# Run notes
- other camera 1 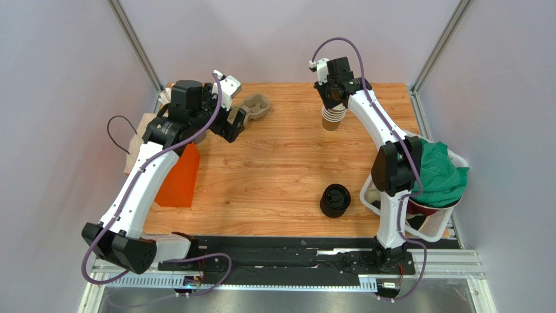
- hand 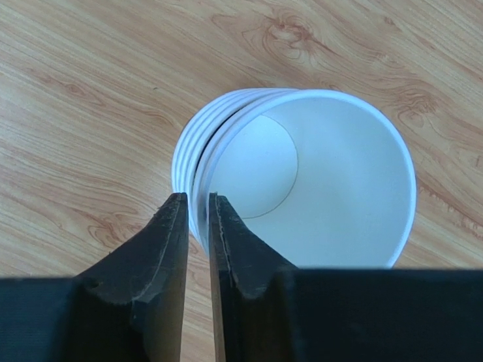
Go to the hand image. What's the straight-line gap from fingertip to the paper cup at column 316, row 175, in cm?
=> 9.1
